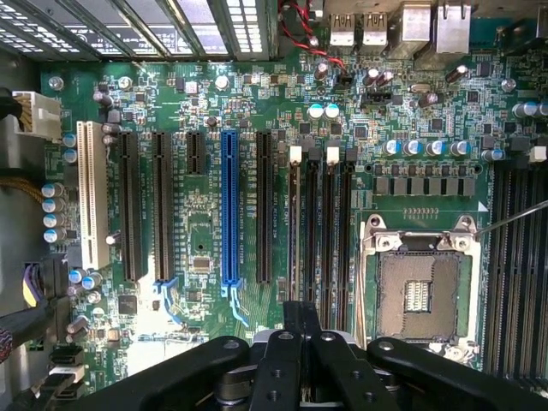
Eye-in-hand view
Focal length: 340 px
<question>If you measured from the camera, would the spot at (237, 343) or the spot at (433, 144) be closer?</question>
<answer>spot at (237, 343)</answer>
